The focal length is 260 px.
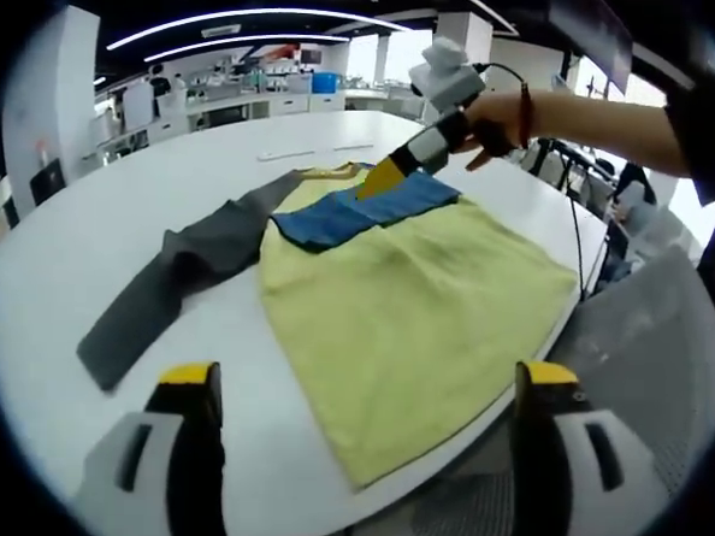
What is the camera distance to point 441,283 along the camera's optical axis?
249 mm

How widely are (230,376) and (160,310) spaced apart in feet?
0.362

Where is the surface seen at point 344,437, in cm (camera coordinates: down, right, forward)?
(11.1, -0.9, 13.9)

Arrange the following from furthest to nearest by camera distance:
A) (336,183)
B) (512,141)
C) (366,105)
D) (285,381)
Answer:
(366,105) > (336,183) > (512,141) > (285,381)

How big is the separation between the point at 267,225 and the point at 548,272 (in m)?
0.372

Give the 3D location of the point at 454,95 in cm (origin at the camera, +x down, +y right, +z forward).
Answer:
(-17.3, 9.6, 19.9)

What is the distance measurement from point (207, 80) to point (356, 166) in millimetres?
6335

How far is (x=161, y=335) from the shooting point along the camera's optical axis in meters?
0.175

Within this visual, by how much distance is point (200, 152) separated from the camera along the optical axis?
0.563 meters

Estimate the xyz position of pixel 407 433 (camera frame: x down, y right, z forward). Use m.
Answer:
(0.111, 0.033, 0.143)

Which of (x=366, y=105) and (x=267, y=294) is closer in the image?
(x=267, y=294)

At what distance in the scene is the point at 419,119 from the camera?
2415 millimetres

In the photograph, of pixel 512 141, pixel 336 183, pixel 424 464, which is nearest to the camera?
pixel 424 464

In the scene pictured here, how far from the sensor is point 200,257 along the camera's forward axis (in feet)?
0.716

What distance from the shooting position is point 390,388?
168 millimetres

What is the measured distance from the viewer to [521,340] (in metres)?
0.199

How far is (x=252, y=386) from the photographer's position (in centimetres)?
16.0

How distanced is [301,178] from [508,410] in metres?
0.423

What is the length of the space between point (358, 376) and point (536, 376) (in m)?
0.125

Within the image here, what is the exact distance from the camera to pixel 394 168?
10.47 inches

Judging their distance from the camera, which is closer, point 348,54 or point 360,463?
point 360,463

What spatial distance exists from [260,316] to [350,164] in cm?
36.7

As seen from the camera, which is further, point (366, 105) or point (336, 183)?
point (366, 105)
